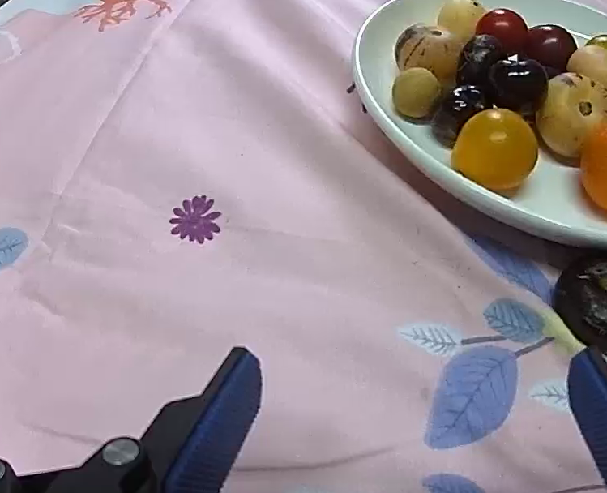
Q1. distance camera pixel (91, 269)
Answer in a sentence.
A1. The distance from the camera to pixel (91, 269) comes out to 214 mm.

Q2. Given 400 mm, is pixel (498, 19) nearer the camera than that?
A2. yes

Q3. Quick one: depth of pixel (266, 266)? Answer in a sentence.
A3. Measured from the camera, pixel (266, 266) is 213 mm away.

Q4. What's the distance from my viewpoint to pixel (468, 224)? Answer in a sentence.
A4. From the viewpoint of this photo, pixel (468, 224) is 219 mm away.

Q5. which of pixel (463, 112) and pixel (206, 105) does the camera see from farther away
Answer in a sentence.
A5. Between pixel (463, 112) and pixel (206, 105), the one lying at greater depth is pixel (206, 105).

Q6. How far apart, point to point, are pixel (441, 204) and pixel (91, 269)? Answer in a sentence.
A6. The distance of pixel (441, 204) from pixel (91, 269) is about 165 mm.

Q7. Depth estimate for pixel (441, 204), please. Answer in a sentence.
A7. From the lens, pixel (441, 204) is about 226 mm away.

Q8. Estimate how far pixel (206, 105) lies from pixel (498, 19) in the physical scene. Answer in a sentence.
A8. A straight line from pixel (498, 19) to pixel (206, 105) would be 182 mm long.

